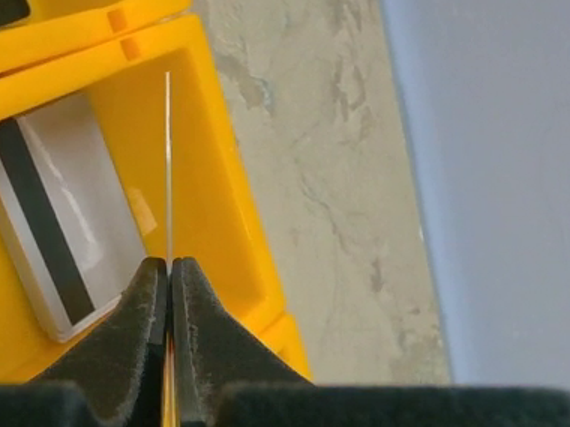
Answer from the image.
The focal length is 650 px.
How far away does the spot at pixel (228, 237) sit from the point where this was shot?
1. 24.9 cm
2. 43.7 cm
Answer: 1
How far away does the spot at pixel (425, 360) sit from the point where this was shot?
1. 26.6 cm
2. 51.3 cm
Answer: 2
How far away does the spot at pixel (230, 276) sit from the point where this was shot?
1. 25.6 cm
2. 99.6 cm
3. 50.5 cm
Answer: 1
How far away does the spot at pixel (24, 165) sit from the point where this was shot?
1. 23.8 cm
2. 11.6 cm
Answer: 1
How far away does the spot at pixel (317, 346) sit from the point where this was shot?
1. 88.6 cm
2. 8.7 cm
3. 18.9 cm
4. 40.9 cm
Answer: 4
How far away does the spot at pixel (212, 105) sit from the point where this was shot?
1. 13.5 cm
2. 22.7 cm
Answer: 2
